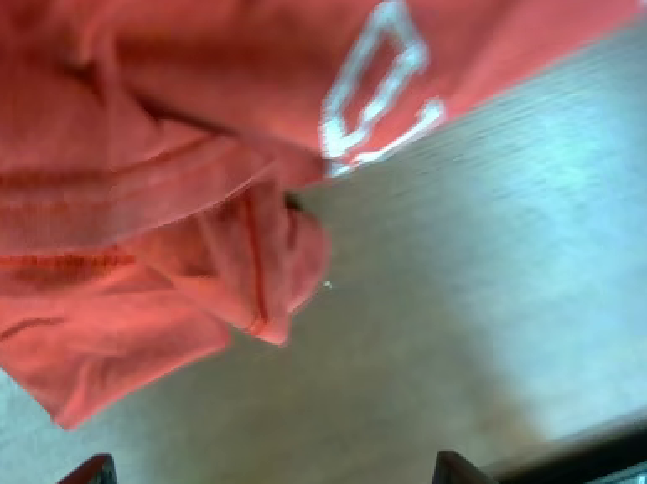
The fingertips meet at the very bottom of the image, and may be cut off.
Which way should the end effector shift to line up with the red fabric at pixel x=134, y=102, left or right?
Left
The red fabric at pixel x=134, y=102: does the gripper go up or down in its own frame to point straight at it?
Up
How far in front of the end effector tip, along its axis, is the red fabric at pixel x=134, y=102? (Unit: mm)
69mm
